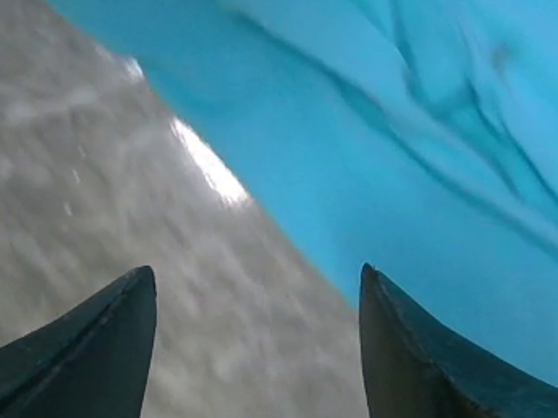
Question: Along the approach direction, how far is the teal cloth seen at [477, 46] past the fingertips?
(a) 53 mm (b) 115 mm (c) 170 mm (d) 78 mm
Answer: b

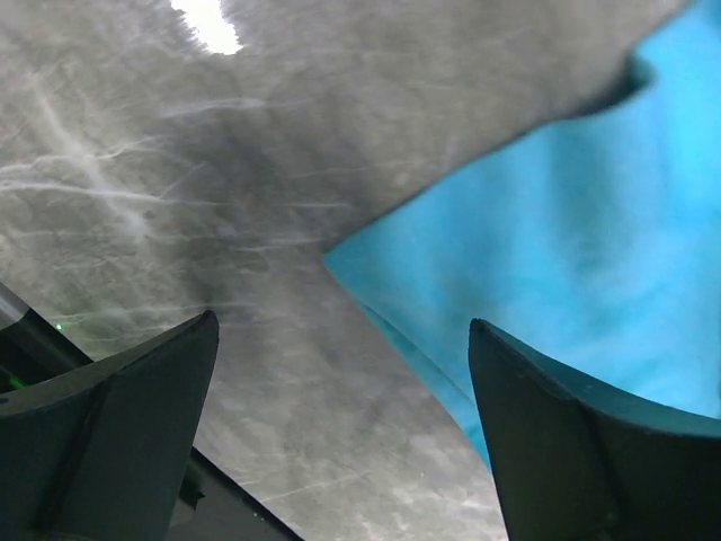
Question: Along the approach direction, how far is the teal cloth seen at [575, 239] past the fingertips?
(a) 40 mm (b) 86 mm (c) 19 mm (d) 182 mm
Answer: c

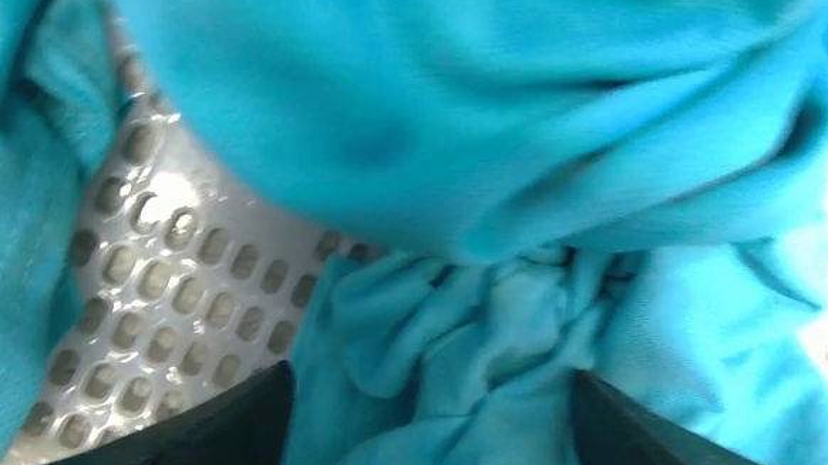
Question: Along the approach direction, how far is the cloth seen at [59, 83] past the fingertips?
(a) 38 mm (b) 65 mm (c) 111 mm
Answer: a

